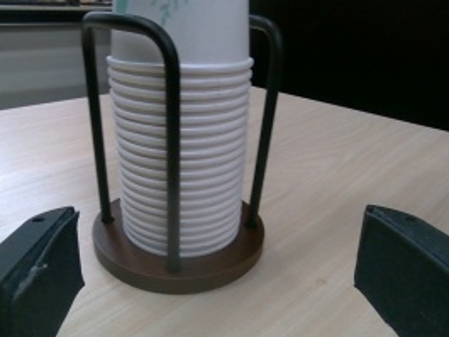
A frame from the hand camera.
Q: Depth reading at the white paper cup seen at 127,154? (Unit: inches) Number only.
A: 7.4
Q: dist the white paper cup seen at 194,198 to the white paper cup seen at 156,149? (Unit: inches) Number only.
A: 1.2
